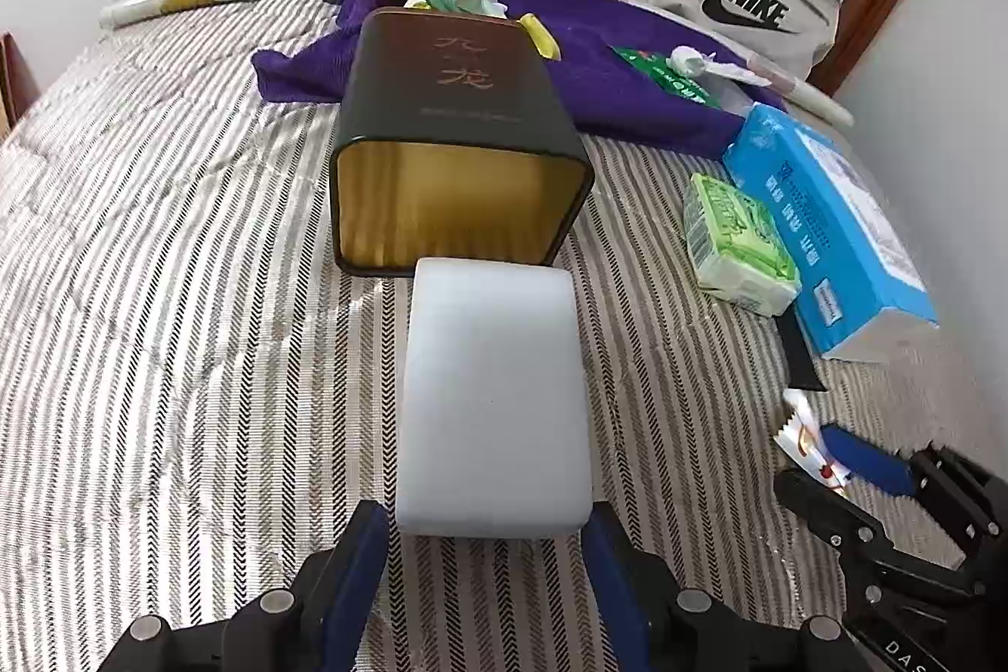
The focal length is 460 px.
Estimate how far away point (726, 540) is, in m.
0.153
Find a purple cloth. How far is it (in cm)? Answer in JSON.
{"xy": [607, 96], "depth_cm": 21.1}
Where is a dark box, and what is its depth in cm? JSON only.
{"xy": [460, 153], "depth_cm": 11.8}
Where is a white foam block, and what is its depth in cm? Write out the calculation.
Location: (494, 402)
Edges: (400, 396), (586, 401)
Apparent size = √((586 − 400)² + (401 − 396)²) = 186 px
Real size ≈ 4.9 cm
Depth = focal length × real size / apparent size = 460 × 4.9 / 186 = 12.1 cm
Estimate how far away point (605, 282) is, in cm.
18.8
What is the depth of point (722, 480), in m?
0.162
